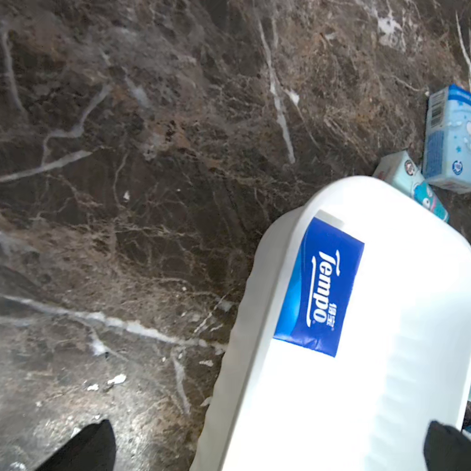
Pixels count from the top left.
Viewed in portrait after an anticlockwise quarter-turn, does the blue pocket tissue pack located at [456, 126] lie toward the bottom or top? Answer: top
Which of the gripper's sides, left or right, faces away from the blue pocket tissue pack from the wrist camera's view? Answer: left
